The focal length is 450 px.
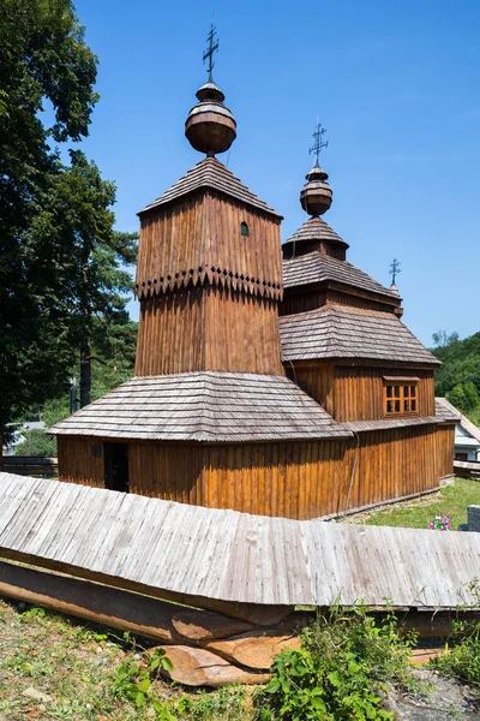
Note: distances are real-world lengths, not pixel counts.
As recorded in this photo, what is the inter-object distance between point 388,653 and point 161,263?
35.7 ft

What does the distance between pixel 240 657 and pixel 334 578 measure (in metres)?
1.27

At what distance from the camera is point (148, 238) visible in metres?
13.5

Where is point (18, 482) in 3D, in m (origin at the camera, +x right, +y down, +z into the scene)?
(-3.35, 1.84, 6.83)

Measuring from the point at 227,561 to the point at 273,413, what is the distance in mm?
6830

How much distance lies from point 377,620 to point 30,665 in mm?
3891

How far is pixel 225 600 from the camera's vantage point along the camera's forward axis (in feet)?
14.8

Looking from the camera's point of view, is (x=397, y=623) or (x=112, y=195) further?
(x=112, y=195)

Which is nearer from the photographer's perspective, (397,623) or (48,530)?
(397,623)

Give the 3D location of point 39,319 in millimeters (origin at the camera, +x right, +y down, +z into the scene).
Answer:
(-8185, -1686, 18375)

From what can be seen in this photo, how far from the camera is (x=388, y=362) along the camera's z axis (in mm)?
14344

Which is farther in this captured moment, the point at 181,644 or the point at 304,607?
the point at 304,607

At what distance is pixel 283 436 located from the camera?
423 inches

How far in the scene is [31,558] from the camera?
234 inches

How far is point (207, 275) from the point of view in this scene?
38.2 ft

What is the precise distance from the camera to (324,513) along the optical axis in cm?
1212

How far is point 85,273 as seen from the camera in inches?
866

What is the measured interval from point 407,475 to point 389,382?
3346 mm

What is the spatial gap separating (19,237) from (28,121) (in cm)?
424

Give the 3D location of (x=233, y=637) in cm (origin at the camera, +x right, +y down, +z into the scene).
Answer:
(-7, 292, 476)

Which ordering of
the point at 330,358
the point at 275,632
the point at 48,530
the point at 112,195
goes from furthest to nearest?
the point at 112,195
the point at 330,358
the point at 48,530
the point at 275,632

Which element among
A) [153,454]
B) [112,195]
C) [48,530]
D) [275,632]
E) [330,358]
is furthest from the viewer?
[112,195]

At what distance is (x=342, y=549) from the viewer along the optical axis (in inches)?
201
